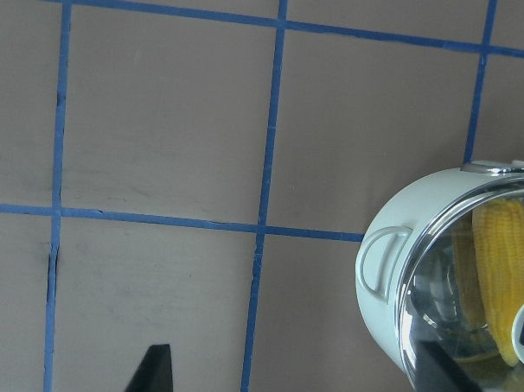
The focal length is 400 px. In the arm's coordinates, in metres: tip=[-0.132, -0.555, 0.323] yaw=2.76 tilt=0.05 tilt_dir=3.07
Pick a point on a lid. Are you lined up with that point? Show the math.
Lid: pixel (467, 301)
Where the gripper would land: (257, 231)
Error right in the picture ~ 0.236 m
Error up in the picture ~ -0.078 m
Picture right, in the arm's axes = (cos(yaw), sin(yaw)) = (cos(2.76), sin(2.76)) = (-0.928, 0.372)
Picture up, in the arm's axes = (-sin(yaw), cos(yaw)) = (-0.372, -0.928)
Move = error right * picture right + error up * picture up = 0.236 * (-0.928, 0.372) + (-0.078) * (-0.372, -0.928) = (-0.190, 0.160) m
Target = tip + move = (-0.132, -0.555) + (-0.190, 0.160) = (-0.322, -0.395) m
Length of the move = sqrt((-0.190)**2 + 0.160**2) = 0.248 m
Lined up (within 0.02 m)? 0.248 >= 0.02, so no
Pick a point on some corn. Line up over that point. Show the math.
Corn: pixel (500, 220)
Where the gripper would land: (257, 231)
Error right in the picture ~ 0.240 m
Error up in the picture ~ 0.021 m
Picture right, in the arm's axes = (cos(yaw), sin(yaw)) = (cos(2.76), sin(2.76)) = (-0.928, 0.372)
Picture up, in the arm's axes = (-sin(yaw), cos(yaw)) = (-0.372, -0.928)
Move = error right * picture right + error up * picture up = 0.240 * (-0.928, 0.372) + 0.021 * (-0.372, -0.928) = (-0.231, 0.070) m
Target = tip + move = (-0.132, -0.555) + (-0.231, 0.070) = (-0.363, -0.485) m
Length of the move = sqrt((-0.231)**2 + 0.070**2) = 0.241 m
Lined up already (within 0.02 m)? 0.241 >= 0.02, so no
